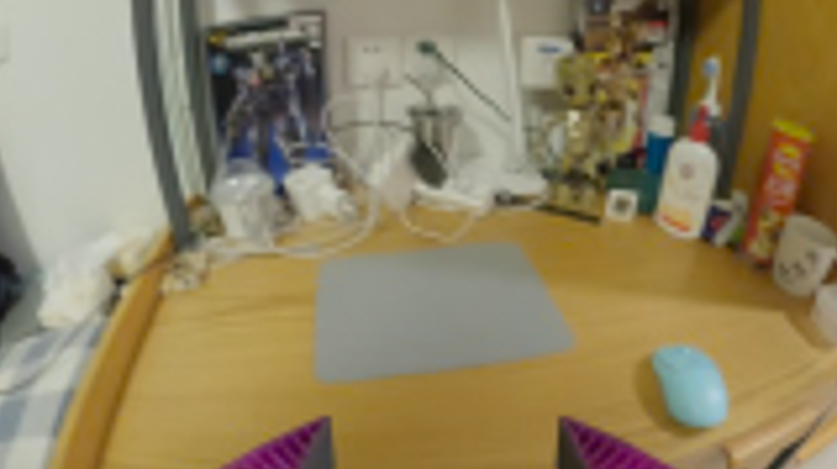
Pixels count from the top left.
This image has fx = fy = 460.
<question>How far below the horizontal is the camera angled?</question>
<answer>31 deg</answer>
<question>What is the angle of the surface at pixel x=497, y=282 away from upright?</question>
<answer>90 deg</answer>
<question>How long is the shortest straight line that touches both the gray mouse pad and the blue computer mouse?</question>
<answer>3.6 inches</answer>
